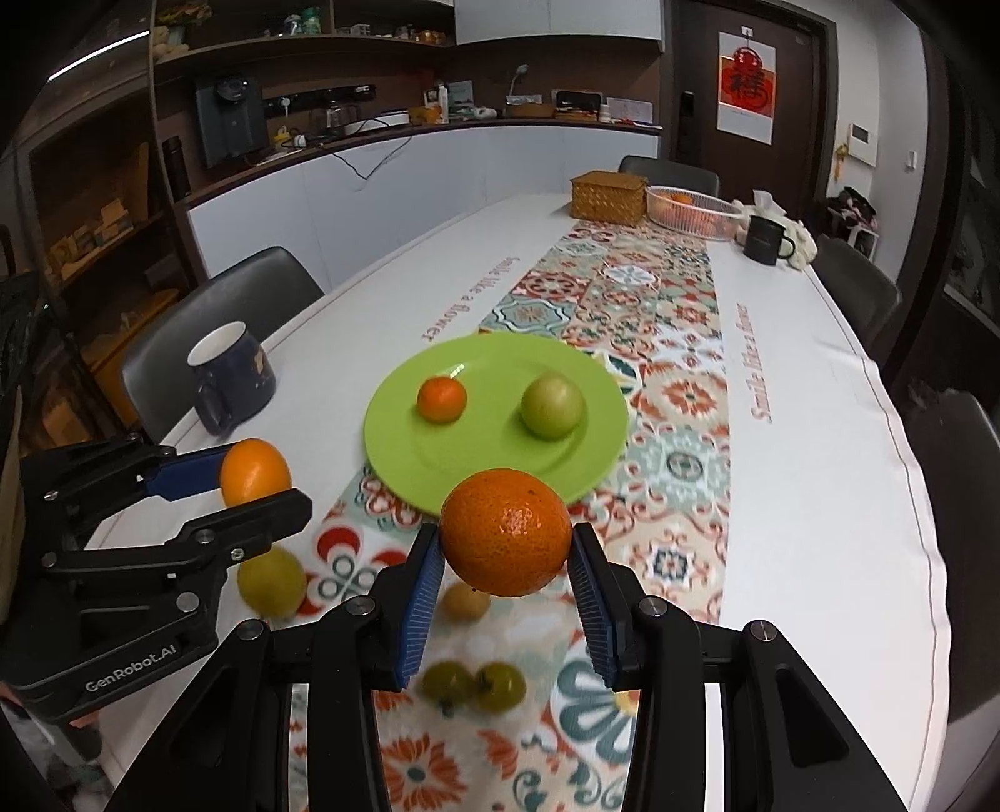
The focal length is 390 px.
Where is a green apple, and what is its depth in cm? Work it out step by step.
Position in the image: (554, 401)
Edges: (529, 429), (574, 384)
Size in the image = √((574 − 529)² + (429 − 384)²) = 64 px
Actual size ≈ 5.0 cm
Depth = focal length × actual size ÷ size in the image = 390 × 5.0 ÷ 64 = 30.5 cm
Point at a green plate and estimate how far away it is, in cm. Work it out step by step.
Position in the image: (418, 458)
Edges: (363, 433), (626, 408)
Size in the image = √((626 − 363)² + (433 − 408)²) = 264 px
Actual size ≈ 21.9 cm
Depth = focal length × actual size ÷ size in the image = 390 × 21.9 ÷ 264 = 32.4 cm
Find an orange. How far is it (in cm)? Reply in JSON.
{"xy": [505, 525], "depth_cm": 10.1}
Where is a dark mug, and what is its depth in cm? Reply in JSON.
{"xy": [230, 368], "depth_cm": 31.0}
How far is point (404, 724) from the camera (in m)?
0.17
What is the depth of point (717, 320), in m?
0.46
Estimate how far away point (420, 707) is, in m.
0.18
